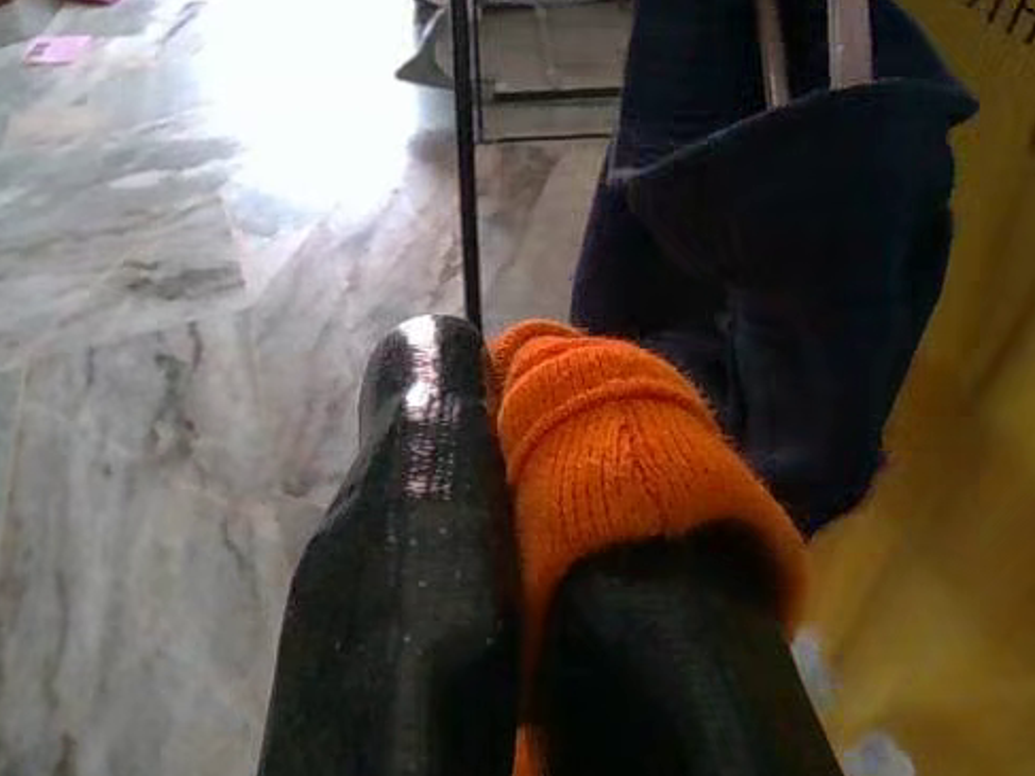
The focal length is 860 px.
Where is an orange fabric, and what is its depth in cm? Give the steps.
Pixel: (619, 443)
Edge pixels: (516, 501), (752, 476)
Span in the image = √((752 − 516)² + (501 − 476)²) = 237 px
Physical span ≈ 1.7 cm
Depth = focal length × physical span ÷ span in the image = 860 × 1.7 ÷ 237 = 6.2 cm
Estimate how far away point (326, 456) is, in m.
1.011
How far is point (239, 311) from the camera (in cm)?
119.8
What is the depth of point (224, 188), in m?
1.415
